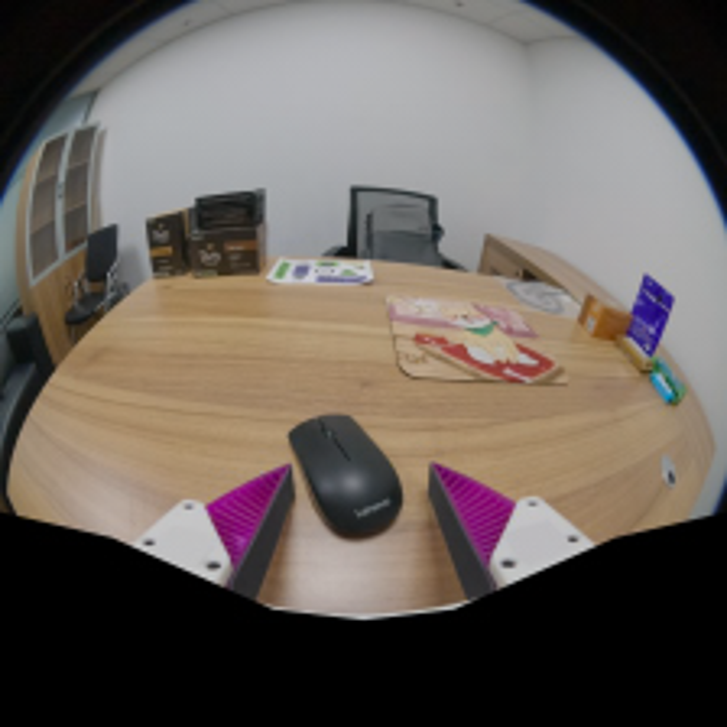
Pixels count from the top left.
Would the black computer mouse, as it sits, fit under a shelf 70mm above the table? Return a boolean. true
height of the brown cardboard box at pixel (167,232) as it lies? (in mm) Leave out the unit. 143
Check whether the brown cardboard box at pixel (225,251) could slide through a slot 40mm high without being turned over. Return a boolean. false
